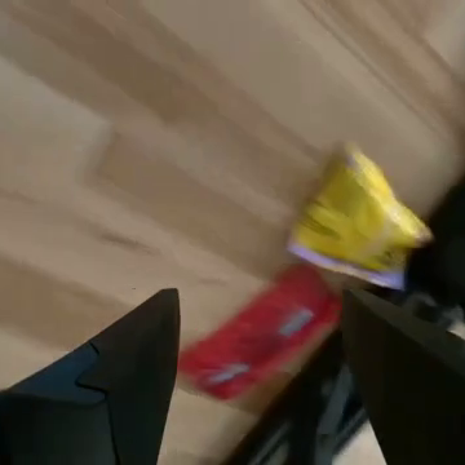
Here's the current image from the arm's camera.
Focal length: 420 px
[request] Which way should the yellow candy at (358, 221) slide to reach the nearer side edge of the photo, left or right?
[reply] right
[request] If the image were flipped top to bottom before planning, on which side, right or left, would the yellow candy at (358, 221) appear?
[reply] right
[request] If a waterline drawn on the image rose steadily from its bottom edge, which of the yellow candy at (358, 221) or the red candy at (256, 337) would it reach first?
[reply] the red candy
